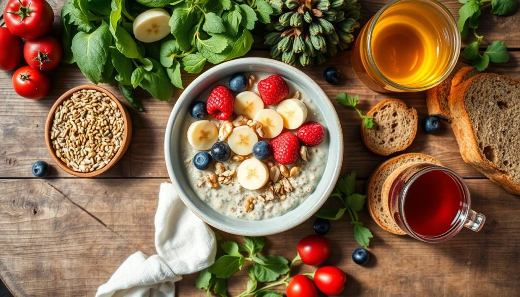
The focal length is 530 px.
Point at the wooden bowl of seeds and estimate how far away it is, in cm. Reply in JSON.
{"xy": [87, 130], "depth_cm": 49.2}
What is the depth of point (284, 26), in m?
0.460
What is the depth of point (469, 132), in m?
0.490
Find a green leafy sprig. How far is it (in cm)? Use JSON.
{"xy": [349, 207], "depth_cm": 49.9}
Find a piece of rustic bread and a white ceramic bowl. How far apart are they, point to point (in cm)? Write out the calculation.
Piece of rustic bread: pixel (378, 185), depth ≈ 49.5 cm
White ceramic bowl: pixel (180, 165), depth ≈ 47.0 cm
Difference in the image plane ≈ 18.1 cm
Depth difference = 49.5 - 47.0 = 2.5 cm
Distance = sqrt(difference in the image plane^2 + depth difference^2) = sqrt(18.1^2 + 2.5^2) = 18.3 cm
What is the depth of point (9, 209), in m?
0.514
